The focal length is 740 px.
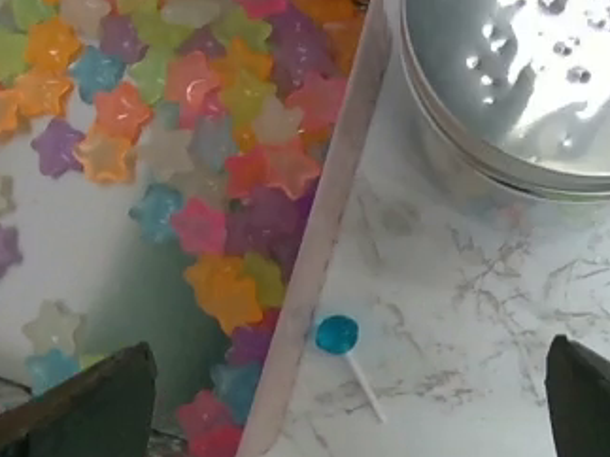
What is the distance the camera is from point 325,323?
258mm

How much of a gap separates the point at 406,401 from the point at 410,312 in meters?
0.03

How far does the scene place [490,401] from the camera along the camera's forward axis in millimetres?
253

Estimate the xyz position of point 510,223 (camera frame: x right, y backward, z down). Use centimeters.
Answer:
(7.3, -25.8, -0.2)

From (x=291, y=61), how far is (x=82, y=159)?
87 millimetres

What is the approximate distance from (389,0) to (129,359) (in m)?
0.19

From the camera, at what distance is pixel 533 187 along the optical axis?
0.17 m

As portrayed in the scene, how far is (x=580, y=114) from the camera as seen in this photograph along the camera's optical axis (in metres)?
0.16

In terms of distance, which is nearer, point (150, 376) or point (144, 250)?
point (150, 376)

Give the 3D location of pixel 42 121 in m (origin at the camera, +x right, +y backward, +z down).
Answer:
(-0.100, -0.292, -0.040)

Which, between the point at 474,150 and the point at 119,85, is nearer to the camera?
the point at 474,150

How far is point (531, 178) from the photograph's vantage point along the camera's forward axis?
6.45 inches

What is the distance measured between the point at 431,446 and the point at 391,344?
3.8 cm

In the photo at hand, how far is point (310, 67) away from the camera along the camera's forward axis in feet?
0.86

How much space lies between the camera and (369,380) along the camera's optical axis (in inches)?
10.30

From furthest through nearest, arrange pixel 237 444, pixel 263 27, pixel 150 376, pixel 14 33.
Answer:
1. pixel 14 33
2. pixel 263 27
3. pixel 237 444
4. pixel 150 376

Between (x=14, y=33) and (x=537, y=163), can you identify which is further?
(x=14, y=33)

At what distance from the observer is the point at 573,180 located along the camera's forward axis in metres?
0.16

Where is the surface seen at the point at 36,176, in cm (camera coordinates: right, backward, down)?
(-10.2, -29.2, -1.9)

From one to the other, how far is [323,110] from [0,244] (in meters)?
0.13

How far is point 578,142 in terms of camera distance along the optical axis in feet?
0.52

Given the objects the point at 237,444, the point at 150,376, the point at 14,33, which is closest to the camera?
the point at 150,376

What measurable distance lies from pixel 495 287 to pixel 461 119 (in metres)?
0.11
